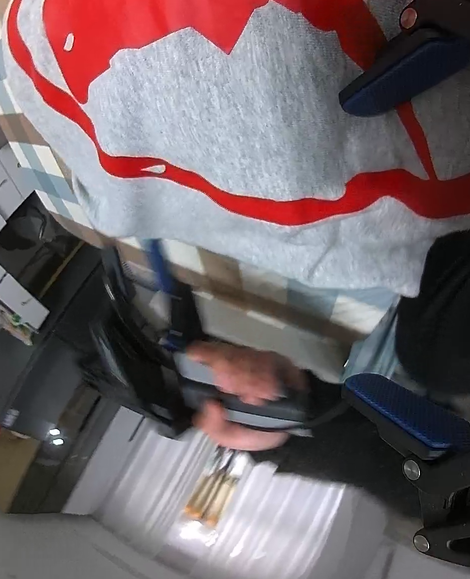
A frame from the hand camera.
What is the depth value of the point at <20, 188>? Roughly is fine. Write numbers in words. one hundred twelve centimetres
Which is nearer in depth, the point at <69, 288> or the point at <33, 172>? the point at <33, 172>
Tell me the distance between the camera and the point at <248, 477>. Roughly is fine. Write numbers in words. two hundred sixty-two centimetres
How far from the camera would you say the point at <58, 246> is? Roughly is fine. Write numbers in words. one hundred sixty-four centimetres
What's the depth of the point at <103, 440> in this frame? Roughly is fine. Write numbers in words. two hundred twenty-eight centimetres
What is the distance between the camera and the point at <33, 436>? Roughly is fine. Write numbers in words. one hundred fifty centimetres
